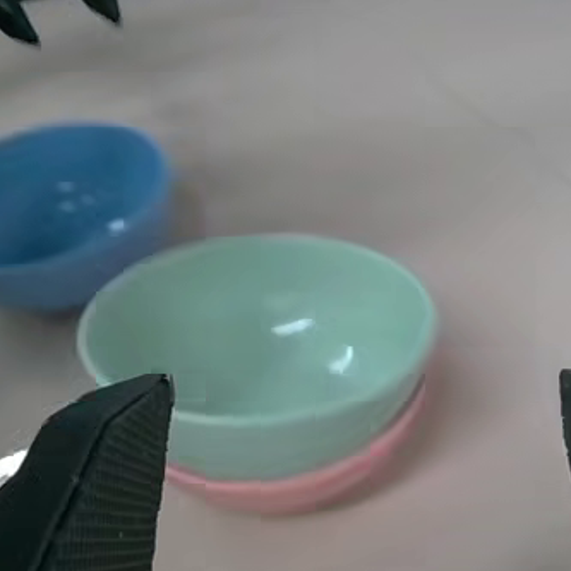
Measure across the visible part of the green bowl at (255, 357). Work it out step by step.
True size ~ 12.6 cm
Edge pixels: (81, 357), (427, 357)
Size in pixels = 427 - 81 = 346 px
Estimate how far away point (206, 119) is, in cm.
49.7
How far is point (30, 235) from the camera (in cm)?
38.3
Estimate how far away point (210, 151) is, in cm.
46.7
